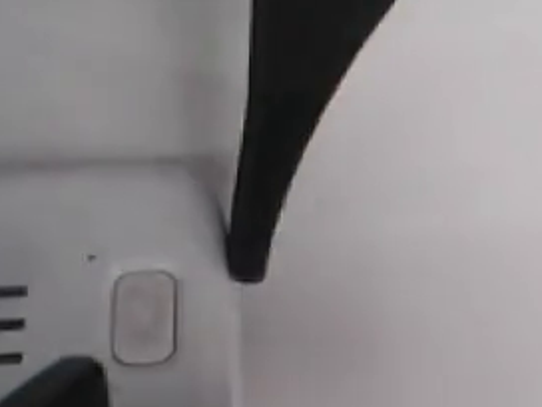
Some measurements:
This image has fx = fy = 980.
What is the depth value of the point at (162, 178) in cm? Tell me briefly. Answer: That's 19.3 cm.
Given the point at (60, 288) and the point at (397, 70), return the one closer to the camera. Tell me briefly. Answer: the point at (60, 288)
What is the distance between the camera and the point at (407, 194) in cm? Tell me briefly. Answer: The depth is 21.6 cm.
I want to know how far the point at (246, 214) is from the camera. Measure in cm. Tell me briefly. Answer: 17.5 cm or so.
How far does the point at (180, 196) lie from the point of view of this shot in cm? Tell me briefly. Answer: Looks like 19.1 cm.
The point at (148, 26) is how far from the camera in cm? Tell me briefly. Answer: The depth is 23.2 cm.
